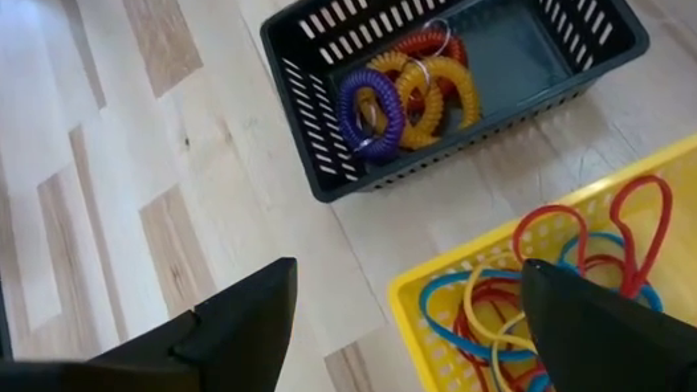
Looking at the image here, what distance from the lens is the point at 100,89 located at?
36.1 centimetres

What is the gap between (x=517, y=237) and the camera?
0.163 m

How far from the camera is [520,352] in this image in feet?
0.610

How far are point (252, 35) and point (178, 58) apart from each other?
66 mm

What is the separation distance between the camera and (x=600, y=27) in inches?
7.36

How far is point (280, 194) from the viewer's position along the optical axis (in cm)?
27.7

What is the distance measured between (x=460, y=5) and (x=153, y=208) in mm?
247

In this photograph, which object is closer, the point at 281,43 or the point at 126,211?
the point at 281,43

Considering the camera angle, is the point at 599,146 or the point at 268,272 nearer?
the point at 268,272

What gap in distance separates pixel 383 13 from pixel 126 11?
9.59 inches

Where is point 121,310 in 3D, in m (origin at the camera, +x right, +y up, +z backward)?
(-0.158, -0.080, -0.304)

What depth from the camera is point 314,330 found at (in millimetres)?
249

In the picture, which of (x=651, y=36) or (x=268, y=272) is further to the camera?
(x=651, y=36)

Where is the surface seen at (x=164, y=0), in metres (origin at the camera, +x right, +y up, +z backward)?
(-0.148, 0.158, -0.355)

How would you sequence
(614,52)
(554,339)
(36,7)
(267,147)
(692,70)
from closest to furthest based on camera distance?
(554,339)
(614,52)
(692,70)
(267,147)
(36,7)

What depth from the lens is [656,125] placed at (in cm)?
20.6

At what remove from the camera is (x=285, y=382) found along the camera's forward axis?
0.248m

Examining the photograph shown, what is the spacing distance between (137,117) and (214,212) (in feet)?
0.367

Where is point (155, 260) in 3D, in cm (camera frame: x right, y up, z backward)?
(-13.3, -4.4, -30.2)

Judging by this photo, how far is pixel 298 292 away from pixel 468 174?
0.120 meters

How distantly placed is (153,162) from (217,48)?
0.317 feet

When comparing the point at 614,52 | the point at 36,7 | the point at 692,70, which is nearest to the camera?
the point at 614,52

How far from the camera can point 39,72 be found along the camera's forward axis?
39.4 centimetres
